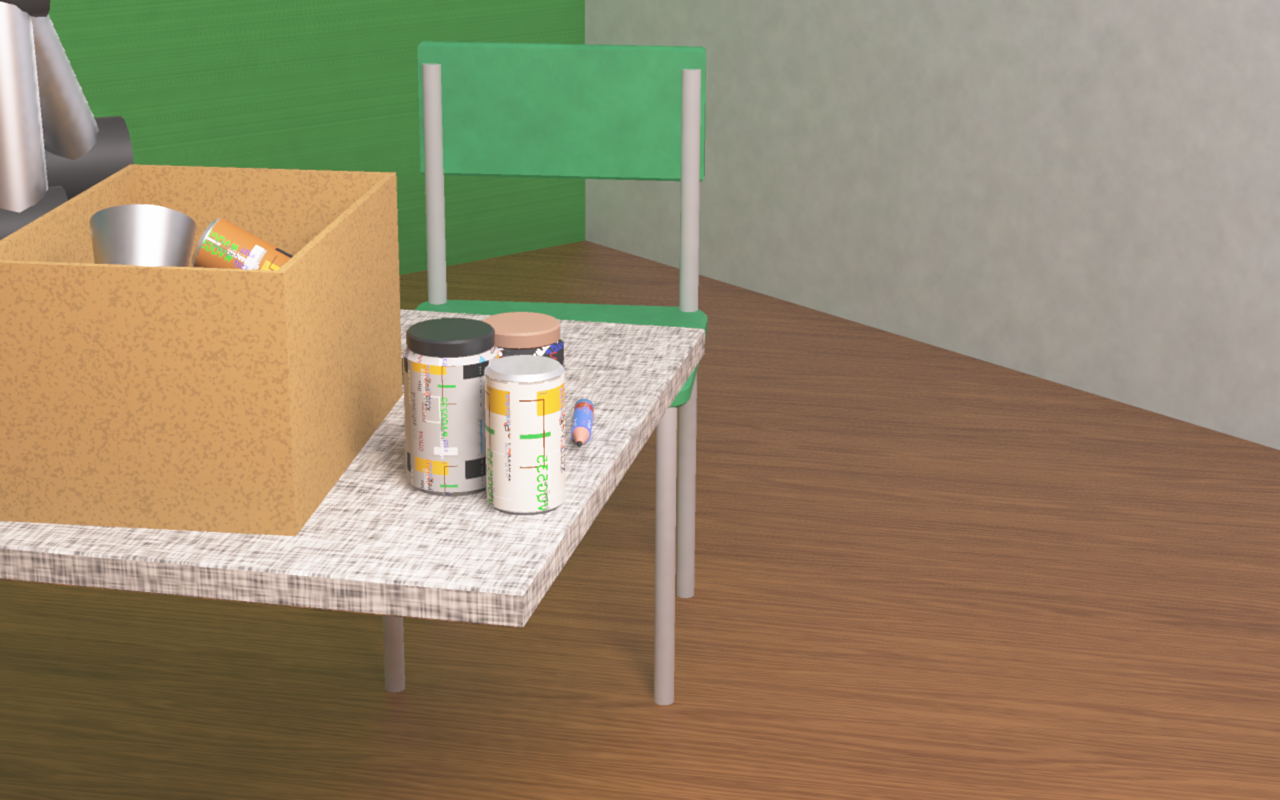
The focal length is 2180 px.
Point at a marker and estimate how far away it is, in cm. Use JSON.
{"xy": [582, 422], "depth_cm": 199.0}
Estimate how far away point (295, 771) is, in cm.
283.6
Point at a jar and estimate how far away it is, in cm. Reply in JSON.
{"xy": [447, 404], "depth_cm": 182.7}
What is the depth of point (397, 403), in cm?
210.2
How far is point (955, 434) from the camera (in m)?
4.144
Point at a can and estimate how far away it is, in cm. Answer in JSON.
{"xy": [525, 434], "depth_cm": 179.0}
